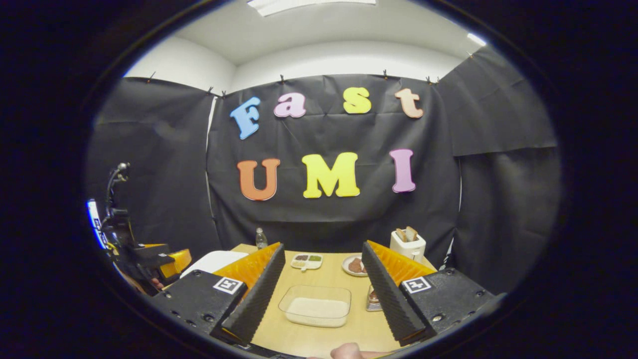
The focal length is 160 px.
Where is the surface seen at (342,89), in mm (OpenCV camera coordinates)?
(162, -794, 996)

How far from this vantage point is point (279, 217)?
1008 millimetres

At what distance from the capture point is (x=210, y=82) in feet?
2.921

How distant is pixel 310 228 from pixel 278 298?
575mm

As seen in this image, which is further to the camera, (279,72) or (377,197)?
(279,72)

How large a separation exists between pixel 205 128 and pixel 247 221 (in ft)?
2.819

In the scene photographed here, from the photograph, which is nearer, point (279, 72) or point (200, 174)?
point (200, 174)

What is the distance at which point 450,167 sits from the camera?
86.6 cm

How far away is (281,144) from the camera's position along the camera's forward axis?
3.341 feet

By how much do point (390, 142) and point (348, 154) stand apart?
0.303 meters

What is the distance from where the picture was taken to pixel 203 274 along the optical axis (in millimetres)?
63

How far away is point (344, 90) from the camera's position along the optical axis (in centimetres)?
99.5

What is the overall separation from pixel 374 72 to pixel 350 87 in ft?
1.212

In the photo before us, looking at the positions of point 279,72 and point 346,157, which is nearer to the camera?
point 346,157

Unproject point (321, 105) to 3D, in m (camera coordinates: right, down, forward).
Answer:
(0.003, -0.613, 1.006)

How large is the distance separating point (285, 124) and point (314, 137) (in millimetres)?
232

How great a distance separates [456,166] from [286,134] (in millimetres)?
1255

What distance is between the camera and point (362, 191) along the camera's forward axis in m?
0.974

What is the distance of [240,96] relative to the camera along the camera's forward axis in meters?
1.021

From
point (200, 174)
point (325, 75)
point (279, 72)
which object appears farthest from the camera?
point (279, 72)

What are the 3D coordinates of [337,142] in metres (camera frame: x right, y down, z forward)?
(0.106, -0.296, 1.005)

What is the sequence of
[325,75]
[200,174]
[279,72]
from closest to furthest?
[200,174] < [325,75] < [279,72]

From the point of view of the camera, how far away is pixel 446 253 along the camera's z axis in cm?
84.2
